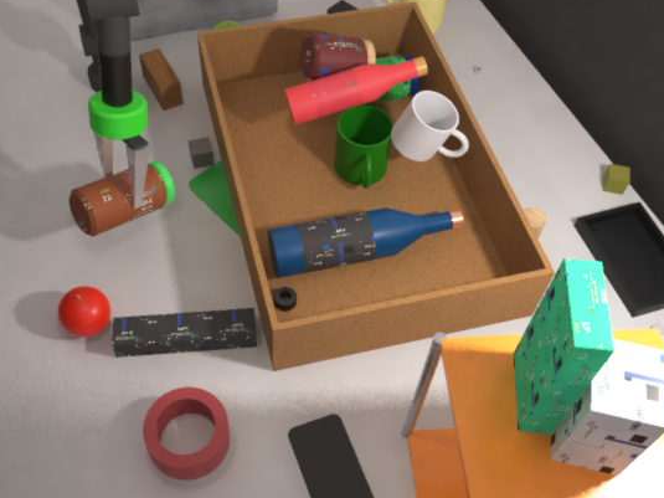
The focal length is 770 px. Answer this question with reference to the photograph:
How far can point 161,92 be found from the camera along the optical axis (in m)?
1.34

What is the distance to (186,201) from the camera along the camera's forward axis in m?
1.27

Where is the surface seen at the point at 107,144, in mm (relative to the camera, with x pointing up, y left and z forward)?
(152, 327, 1114)

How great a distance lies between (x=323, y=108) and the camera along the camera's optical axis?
1.24 metres

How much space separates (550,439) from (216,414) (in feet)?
1.43

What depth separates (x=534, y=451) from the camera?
2.533ft

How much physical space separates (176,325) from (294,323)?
19.0 centimetres

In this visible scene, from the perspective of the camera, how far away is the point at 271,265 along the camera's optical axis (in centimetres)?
120.3

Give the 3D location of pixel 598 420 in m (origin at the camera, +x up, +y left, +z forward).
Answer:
(-0.148, -0.231, 0.680)

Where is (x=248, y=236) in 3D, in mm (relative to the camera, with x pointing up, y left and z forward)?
(17, 118, 1089)

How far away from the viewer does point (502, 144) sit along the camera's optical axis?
4.523 feet

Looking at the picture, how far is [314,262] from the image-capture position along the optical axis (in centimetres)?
115.1

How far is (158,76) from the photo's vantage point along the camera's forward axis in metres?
1.35

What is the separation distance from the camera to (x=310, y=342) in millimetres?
1059
